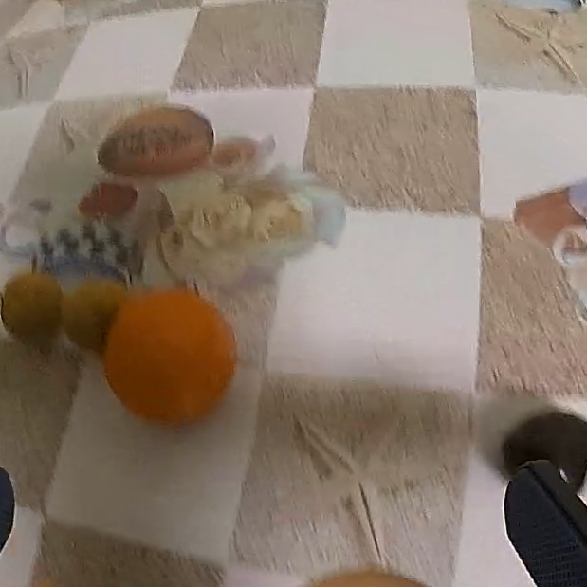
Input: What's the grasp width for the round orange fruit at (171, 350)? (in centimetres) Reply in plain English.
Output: Side to side, the width of the round orange fruit at (171, 350) is about 3.8 centimetres.
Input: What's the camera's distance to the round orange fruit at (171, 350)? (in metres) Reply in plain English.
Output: From where the picture was taken, the round orange fruit at (171, 350) is about 0.159 metres away.
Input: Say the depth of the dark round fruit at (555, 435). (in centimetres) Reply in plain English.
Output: In this image, the depth of the dark round fruit at (555, 435) is roughly 13.7 centimetres.
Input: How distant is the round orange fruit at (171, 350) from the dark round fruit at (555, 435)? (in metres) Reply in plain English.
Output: In the real scene, the dark round fruit at (555, 435) and the round orange fruit at (171, 350) are separated by 0.107 metres, point to point.
